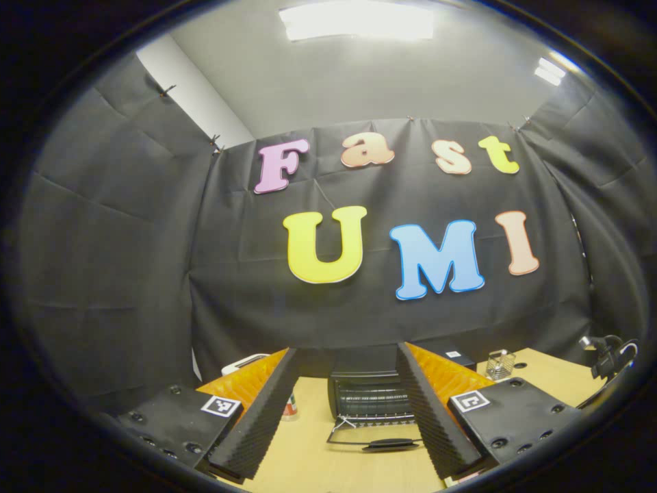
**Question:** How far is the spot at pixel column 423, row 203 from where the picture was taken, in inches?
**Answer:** 33.9 in.

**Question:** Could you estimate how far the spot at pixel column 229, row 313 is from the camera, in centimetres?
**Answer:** 86.2 cm.

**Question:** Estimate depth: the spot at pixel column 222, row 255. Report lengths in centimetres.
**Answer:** 94.5 cm.

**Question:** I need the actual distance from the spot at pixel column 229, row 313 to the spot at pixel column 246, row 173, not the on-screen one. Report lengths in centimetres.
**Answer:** 85.6 cm.

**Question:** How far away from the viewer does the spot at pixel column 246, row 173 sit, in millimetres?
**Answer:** 1135 mm.

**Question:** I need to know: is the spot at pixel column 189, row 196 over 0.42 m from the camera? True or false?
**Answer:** True.

